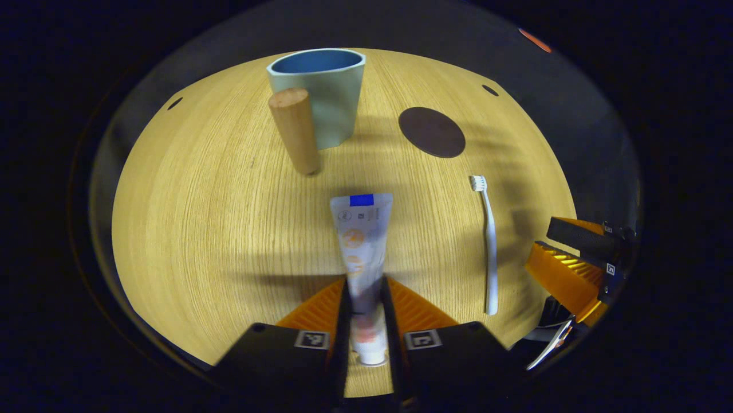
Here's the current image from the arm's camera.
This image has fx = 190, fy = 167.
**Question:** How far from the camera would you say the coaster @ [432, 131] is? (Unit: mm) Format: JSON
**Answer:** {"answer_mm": 193}

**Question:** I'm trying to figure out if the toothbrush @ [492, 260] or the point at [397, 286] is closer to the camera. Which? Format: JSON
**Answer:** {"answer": "point at [397, 286]"}

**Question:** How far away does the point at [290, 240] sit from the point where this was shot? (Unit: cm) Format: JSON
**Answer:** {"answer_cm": 14.3}

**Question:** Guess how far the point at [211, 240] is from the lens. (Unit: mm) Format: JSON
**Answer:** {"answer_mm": 133}

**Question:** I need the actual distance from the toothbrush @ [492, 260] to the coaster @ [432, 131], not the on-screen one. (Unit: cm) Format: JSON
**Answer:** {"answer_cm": 18.0}

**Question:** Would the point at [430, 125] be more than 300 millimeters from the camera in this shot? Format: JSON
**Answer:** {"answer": false}

